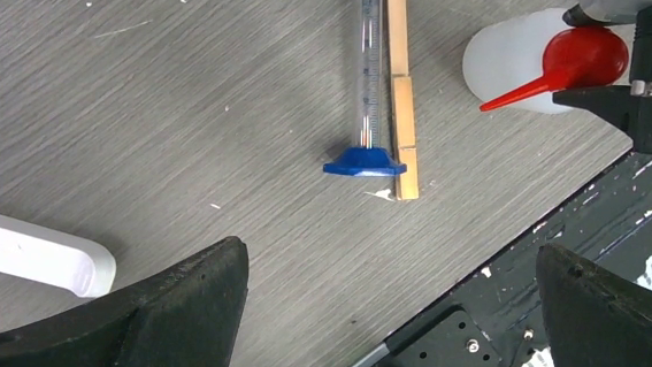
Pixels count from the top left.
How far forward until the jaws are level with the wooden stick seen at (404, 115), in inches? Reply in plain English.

In the pointing direction, the distance still to close between the jaws and the wooden stick seen at (404, 115) is 7.2 inches.

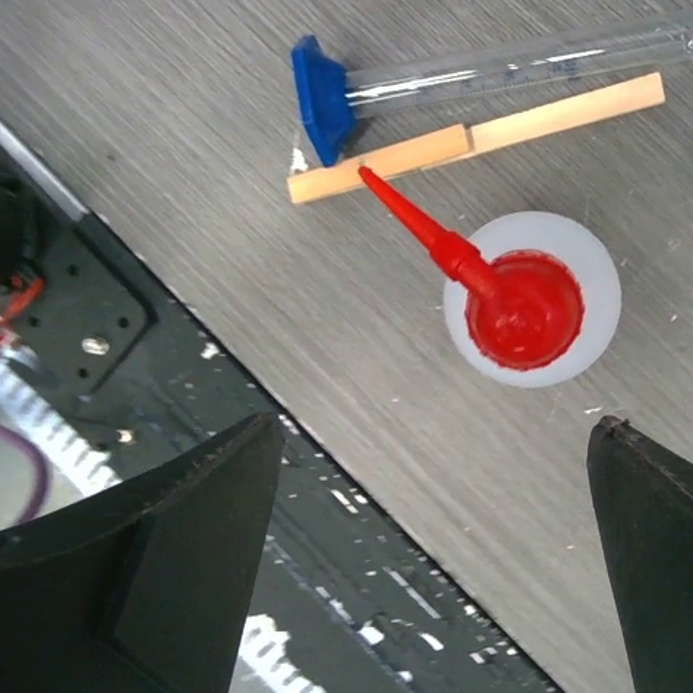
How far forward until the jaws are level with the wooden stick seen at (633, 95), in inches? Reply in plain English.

In the pointing direction, the distance still to close between the jaws and the wooden stick seen at (633, 95) is 7.0 inches.

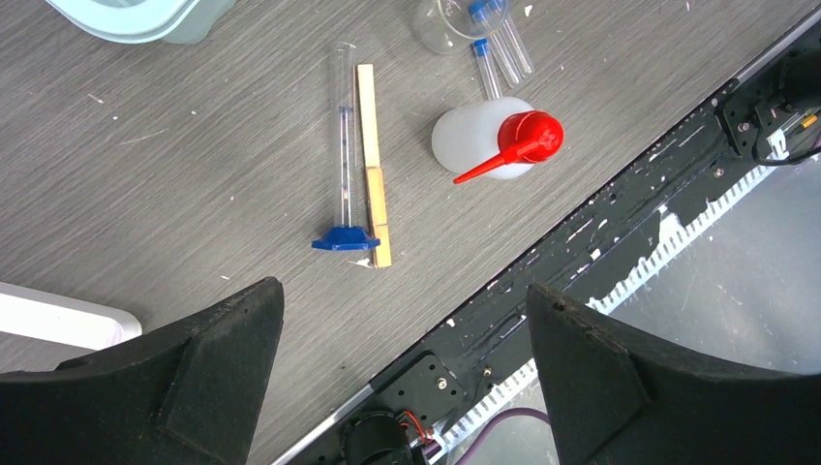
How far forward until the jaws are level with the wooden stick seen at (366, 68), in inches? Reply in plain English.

In the pointing direction, the distance still to close between the jaws and the wooden stick seen at (366, 68) is 9.8 inches.

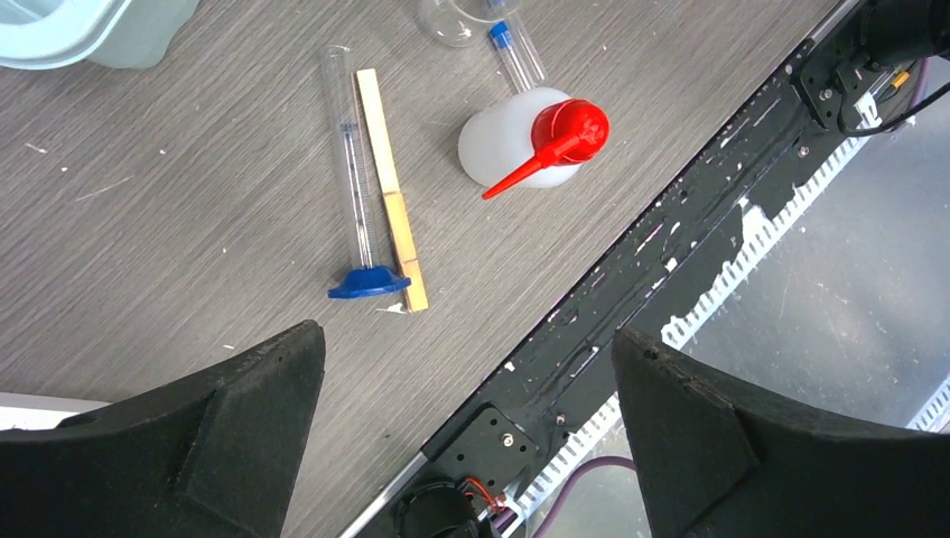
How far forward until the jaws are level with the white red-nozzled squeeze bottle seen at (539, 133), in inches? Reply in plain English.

In the pointing direction, the distance still to close between the jaws and the white red-nozzled squeeze bottle seen at (539, 133) is 5.6 inches.

